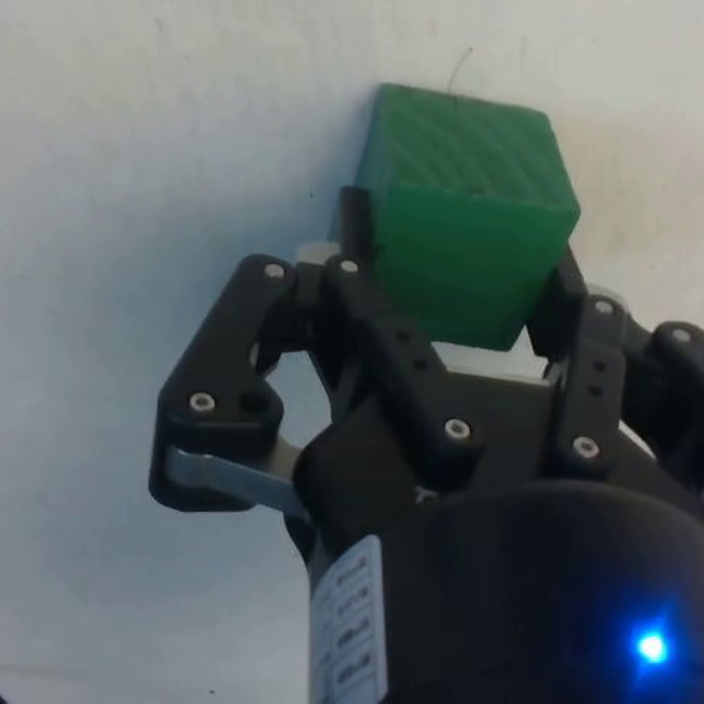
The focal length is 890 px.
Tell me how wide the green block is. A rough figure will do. approx. 51 millimeters
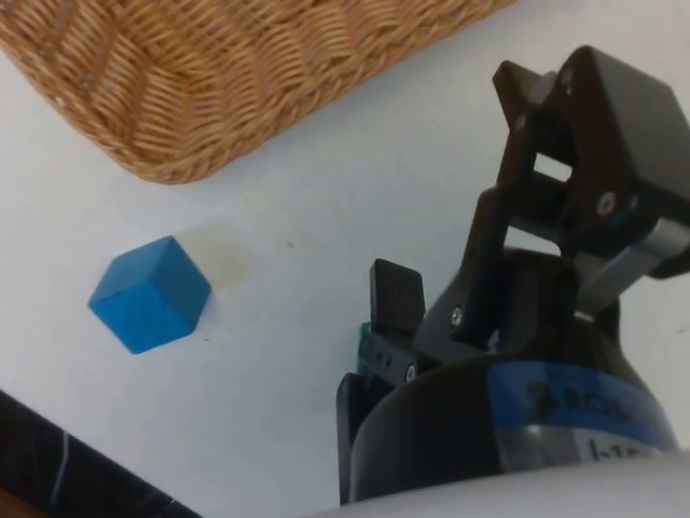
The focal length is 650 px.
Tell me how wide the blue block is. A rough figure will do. approx. 67 millimeters
